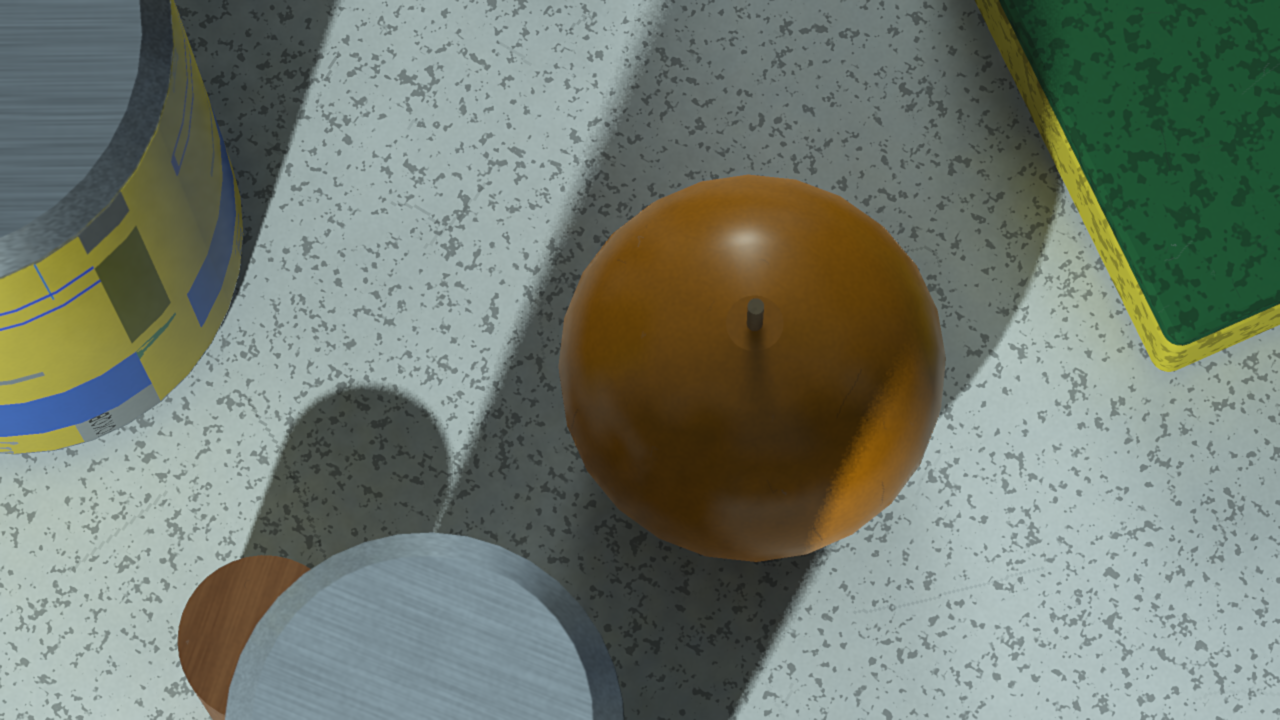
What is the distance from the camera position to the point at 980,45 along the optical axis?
72.7 centimetres

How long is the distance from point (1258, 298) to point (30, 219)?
0.20m

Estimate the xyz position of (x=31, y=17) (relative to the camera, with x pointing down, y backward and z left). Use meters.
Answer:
(-0.049, -0.614, 0.087)

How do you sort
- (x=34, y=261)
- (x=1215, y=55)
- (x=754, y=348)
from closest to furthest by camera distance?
1. (x=34, y=261)
2. (x=754, y=348)
3. (x=1215, y=55)

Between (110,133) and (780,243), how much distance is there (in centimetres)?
11.1

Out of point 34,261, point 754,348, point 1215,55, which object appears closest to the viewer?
point 34,261

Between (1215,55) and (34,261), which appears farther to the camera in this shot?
(1215,55)

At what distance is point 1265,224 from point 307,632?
201mm

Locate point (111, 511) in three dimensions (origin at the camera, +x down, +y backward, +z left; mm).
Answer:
(25, -709, 87)

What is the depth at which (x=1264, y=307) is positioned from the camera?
692 mm

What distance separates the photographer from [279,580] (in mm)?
670

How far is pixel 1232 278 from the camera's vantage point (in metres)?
0.69

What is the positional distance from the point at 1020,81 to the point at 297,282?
0.412 feet

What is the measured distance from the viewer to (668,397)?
65.8 centimetres

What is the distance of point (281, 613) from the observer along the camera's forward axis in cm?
57.0

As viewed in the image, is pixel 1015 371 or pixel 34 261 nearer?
pixel 34 261

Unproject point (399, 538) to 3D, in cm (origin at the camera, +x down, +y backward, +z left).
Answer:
(2.4, -57.4, 3.2)

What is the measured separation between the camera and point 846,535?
0.68 meters

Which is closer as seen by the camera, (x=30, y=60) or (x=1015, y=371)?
(x=30, y=60)

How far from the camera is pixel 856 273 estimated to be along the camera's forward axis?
0.66 meters

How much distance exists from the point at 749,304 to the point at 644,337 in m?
0.02

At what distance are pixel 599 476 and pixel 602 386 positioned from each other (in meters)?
0.02

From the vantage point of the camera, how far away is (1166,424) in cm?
71.1
